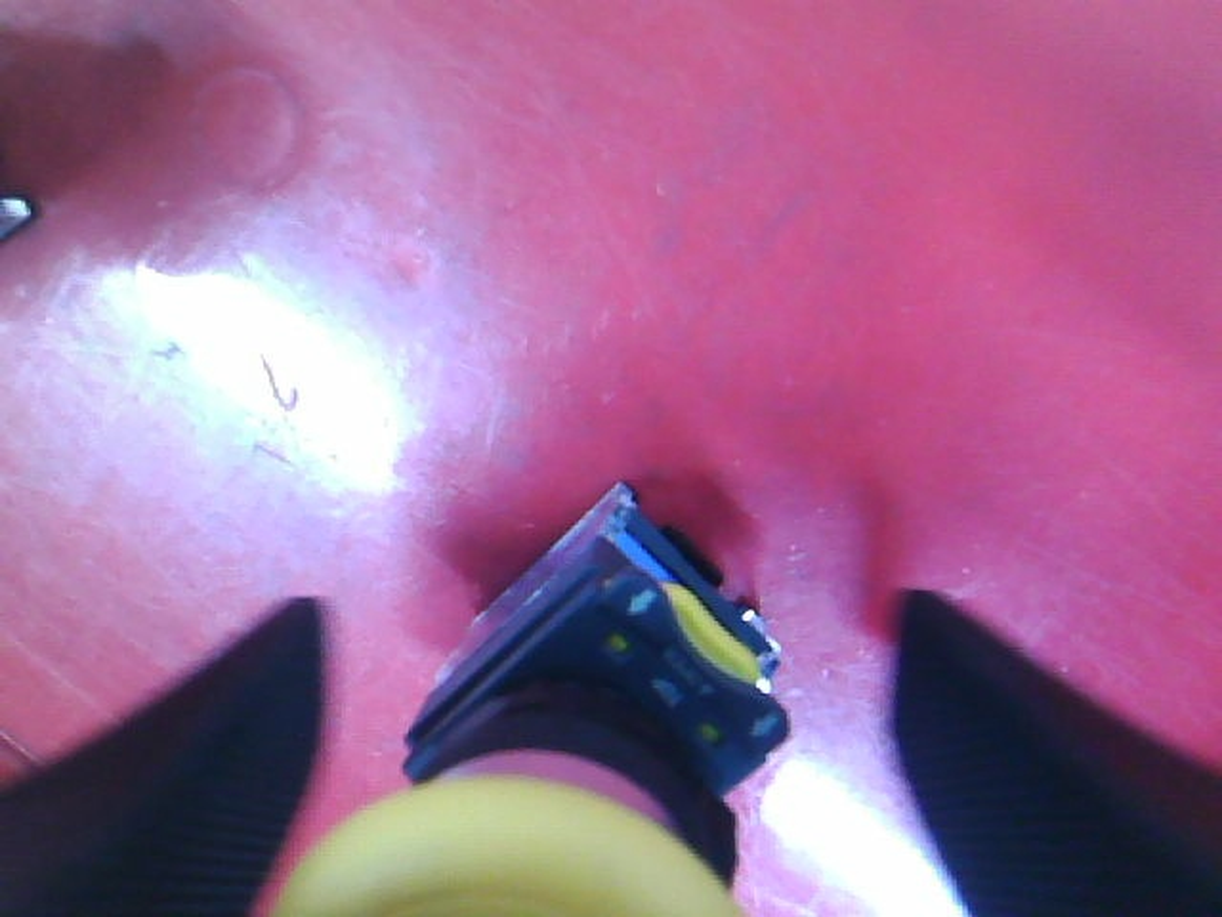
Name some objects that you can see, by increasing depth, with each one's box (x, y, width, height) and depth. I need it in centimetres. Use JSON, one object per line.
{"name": "yellow round knob", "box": [273, 776, 468, 141], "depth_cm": 7.1}
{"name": "black metal part", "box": [0, 600, 323, 317], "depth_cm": 8.5}
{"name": "black metal part", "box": [894, 592, 328, 325], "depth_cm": 9.1}
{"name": "black metal part", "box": [405, 485, 384, 310], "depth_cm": 10.1}
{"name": "black metal part", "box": [659, 525, 65, 63], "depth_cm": 13.8}

